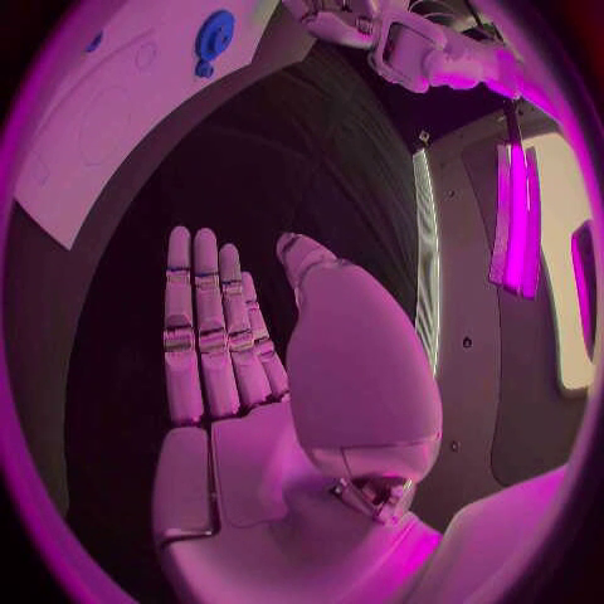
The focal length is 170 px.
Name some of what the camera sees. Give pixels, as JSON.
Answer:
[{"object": "board", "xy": [89, 125]}]

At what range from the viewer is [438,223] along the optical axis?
5.011ft

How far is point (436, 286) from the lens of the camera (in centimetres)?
142.7

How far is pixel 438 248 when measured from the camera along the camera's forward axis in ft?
4.86

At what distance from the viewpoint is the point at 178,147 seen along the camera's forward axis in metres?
0.19

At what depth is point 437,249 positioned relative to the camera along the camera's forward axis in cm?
149.1
